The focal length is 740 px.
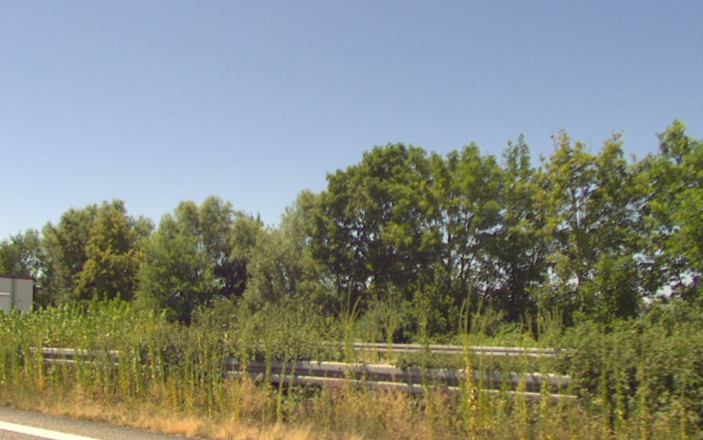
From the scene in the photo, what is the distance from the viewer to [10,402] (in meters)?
11.5

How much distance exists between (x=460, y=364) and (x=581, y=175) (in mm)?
26652

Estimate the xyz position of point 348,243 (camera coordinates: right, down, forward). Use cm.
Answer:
(-22, 123, 3876)

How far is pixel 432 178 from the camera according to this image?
35770 mm

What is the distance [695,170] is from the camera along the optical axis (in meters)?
30.4

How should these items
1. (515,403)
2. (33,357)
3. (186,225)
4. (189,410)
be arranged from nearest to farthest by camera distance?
(515,403) → (189,410) → (33,357) → (186,225)

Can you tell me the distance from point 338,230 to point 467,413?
30114mm

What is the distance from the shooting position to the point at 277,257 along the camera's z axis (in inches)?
1600

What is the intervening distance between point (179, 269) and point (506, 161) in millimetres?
20075

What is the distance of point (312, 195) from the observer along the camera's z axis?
4140cm

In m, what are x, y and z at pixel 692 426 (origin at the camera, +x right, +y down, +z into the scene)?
(2.83, 1.68, 6.30)

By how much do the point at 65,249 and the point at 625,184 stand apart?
37188mm

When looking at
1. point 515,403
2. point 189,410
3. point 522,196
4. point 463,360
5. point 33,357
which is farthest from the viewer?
point 522,196

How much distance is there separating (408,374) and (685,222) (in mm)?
25406

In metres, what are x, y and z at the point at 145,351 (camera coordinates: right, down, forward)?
(-3.27, 2.01, 11.40)

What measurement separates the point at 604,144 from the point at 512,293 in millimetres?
7268

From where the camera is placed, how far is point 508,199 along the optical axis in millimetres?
35028

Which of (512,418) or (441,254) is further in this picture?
(441,254)

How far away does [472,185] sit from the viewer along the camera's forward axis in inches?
1335

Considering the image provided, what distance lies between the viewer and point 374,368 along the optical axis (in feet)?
28.8

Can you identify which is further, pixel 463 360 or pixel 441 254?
pixel 441 254

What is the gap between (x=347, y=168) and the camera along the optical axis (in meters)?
38.7
